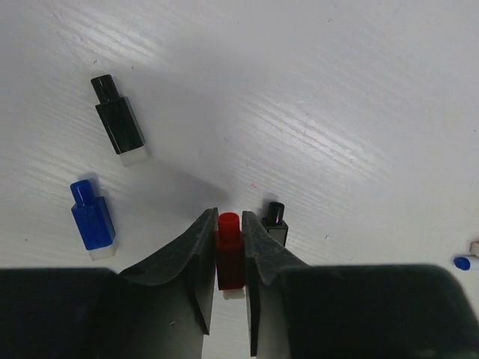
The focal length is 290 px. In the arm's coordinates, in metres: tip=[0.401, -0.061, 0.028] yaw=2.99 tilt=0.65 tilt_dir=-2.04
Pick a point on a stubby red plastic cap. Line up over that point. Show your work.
Stubby red plastic cap: pixel (230, 244)
Spot straight below the gripper: (225, 206)
Offset right in the picture: about -0.007 m
Offset up in the picture: about 0.001 m
Picture right, in the arm's axes = (cos(yaw), sin(yaw)) = (cos(2.99), sin(2.99)) = (-0.989, 0.151)
Picture up, in the arm's axes = (-sin(yaw), cos(yaw)) = (-0.151, -0.989)
Move = offset right * picture right + offset up * picture up = -0.007 * (-0.989, 0.151) + 0.001 * (-0.151, -0.989) = (0.007, -0.002) m
Target = tip + move = (0.401, -0.061) + (0.007, -0.002) = (0.408, -0.063) m
Distance to move = sqrt(0.007^2 + (-0.002)^2) = 0.007 m
Lined up before moving (within 0.02 m)? 0.007 < 0.02, so yes
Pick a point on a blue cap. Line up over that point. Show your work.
Blue cap: pixel (92, 217)
Spot straight below the gripper: (225, 206)
Offset right in the picture: about -0.066 m
Offset up in the picture: about 0.004 m
Picture right, in the arm's axes = (cos(yaw), sin(yaw)) = (cos(2.99), sin(2.99)) = (-0.989, 0.151)
Picture up, in the arm's axes = (-sin(yaw), cos(yaw)) = (-0.151, -0.989)
Move = offset right * picture right + offset up * picture up = -0.066 * (-0.989, 0.151) + 0.004 * (-0.151, -0.989) = (0.065, -0.014) m
Target = tip + move = (0.401, -0.061) + (0.065, -0.014) = (0.466, -0.075) m
Distance to move = sqrt(0.065^2 + (-0.014)^2) = 0.066 m
Lined up before moving (within 0.02 m)? 0.066 >= 0.02, so no
